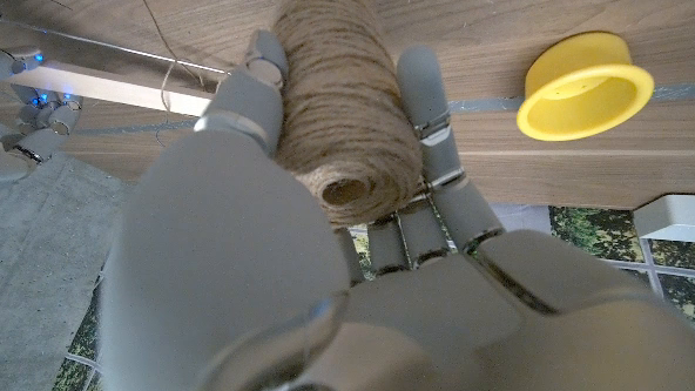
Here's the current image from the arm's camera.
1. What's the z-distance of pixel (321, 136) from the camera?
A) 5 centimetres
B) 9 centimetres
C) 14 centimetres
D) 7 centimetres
B
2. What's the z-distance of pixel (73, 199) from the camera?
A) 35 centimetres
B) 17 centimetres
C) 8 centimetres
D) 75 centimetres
D
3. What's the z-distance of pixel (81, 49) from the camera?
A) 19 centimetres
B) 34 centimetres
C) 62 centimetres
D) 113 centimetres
B
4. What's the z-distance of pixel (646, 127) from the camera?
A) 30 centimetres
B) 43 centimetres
A
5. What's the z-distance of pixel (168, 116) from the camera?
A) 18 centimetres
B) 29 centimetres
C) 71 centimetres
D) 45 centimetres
D
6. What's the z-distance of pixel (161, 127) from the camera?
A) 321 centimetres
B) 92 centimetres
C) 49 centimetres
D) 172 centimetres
C
